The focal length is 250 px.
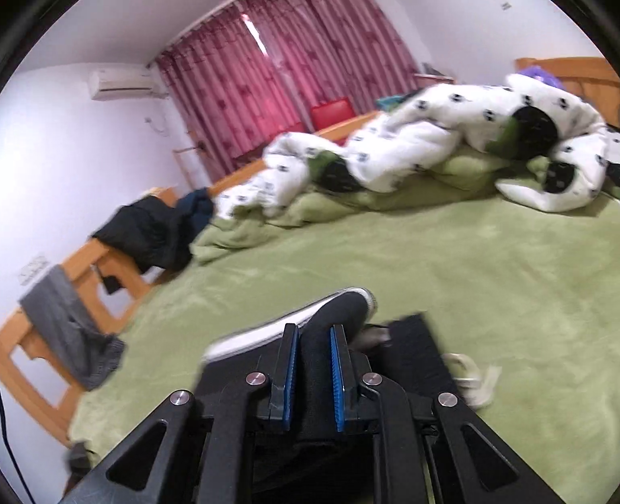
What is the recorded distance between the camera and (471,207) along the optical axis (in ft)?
1.578

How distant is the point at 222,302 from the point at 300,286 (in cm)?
23.0

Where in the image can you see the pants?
(341, 311)

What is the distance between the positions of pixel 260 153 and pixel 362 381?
2498mm

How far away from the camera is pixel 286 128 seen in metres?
2.166

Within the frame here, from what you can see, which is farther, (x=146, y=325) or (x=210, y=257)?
(x=210, y=257)

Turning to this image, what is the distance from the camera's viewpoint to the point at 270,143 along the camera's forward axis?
88.15 inches

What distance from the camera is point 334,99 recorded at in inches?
78.06

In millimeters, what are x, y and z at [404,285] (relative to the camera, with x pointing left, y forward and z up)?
(-152, 376, -53)

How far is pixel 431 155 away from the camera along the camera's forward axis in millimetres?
492

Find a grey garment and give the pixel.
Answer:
(64, 319)

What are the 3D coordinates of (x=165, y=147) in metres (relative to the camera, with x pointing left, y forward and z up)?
(1.461, 2.063, 1.082)

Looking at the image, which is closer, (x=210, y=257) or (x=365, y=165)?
(x=365, y=165)

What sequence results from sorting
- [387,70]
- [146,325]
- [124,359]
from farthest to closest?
[387,70], [146,325], [124,359]

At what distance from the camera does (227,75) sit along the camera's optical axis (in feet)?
6.410

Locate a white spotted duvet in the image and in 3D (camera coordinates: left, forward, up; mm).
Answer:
(450, 125), at (-315, 447, 294)

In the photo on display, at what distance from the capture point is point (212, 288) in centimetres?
71.4

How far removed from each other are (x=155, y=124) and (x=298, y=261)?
2506 mm

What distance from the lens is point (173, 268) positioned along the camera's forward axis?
3.363 ft

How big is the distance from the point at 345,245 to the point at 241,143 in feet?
7.118
